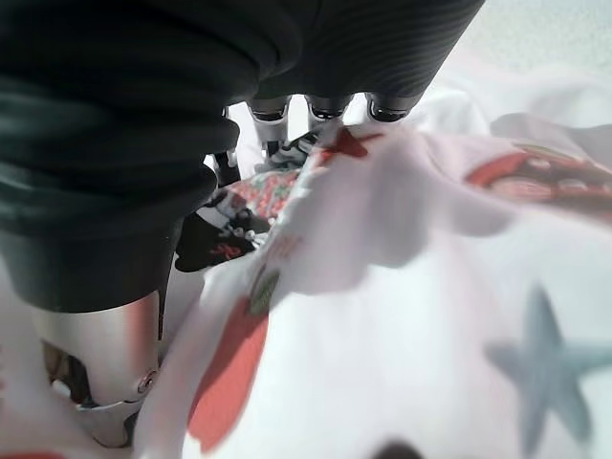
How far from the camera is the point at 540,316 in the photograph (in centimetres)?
7.9

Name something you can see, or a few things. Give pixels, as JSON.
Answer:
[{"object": "printed cloth", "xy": [430, 288]}]

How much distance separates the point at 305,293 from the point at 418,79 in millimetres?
65

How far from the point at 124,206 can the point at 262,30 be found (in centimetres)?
3.4

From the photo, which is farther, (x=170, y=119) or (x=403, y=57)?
(x=403, y=57)

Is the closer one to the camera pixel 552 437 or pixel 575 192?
pixel 552 437

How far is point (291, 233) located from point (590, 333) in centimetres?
8.0

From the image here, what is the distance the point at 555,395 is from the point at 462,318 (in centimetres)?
2.6

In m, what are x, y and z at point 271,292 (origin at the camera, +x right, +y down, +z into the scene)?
(-0.005, 0.013, 0.080)

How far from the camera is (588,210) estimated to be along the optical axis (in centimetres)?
9.1

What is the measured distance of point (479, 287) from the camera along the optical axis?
85mm

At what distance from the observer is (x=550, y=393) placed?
0.234ft

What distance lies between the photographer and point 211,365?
73mm

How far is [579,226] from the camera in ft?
0.287

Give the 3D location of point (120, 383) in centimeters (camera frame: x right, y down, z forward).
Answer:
(-3.4, 2.8, 6.1)

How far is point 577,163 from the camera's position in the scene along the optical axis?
0.107m

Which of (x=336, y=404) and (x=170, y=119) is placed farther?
(x=336, y=404)

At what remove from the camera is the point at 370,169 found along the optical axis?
9.9 centimetres
